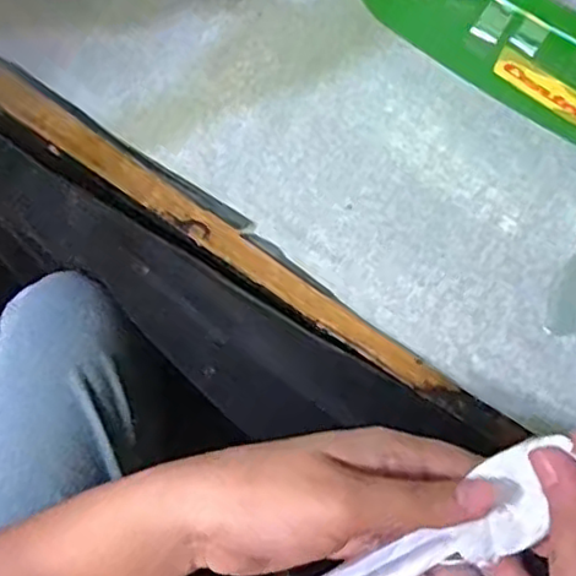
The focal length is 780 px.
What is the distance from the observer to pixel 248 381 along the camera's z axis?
560 mm

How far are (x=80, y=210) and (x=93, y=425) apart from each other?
6.19 inches

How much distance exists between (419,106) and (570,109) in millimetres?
92

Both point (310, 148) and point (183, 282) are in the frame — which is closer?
point (310, 148)

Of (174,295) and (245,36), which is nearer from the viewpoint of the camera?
(245,36)

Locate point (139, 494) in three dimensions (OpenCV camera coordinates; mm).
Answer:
(-59, 82, 308)

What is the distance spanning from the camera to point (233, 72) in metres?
0.484

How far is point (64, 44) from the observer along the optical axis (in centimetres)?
49.5

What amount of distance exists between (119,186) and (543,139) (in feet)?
0.822

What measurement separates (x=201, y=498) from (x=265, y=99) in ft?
0.865

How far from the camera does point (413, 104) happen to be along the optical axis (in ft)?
1.555

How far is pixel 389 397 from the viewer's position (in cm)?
52.4

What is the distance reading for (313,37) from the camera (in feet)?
1.609

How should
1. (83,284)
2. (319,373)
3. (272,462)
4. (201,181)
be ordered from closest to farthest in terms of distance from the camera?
(272,462) → (201,181) → (319,373) → (83,284)

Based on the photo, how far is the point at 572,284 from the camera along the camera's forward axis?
0.433m

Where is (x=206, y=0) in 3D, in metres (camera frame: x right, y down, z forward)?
(-0.052, -0.182, 0.505)

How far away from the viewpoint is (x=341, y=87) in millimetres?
479

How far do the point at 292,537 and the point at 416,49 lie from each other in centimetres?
31.8

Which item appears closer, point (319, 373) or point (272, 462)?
point (272, 462)

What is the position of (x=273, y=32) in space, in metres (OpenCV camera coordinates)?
(-0.009, -0.158, 0.493)

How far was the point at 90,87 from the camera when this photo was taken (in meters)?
0.483

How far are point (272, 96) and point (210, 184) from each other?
0.070 m

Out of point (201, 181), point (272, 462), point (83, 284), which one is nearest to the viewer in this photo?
point (272, 462)
